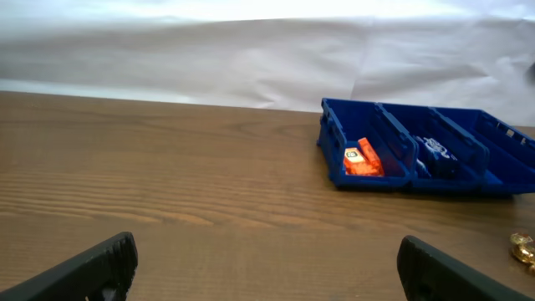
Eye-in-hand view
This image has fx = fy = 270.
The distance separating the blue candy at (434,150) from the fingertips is 415 mm.
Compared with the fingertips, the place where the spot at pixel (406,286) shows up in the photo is lower.
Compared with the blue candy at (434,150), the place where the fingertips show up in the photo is lower.
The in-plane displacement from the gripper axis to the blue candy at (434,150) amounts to 245 mm right and 110 mm down.
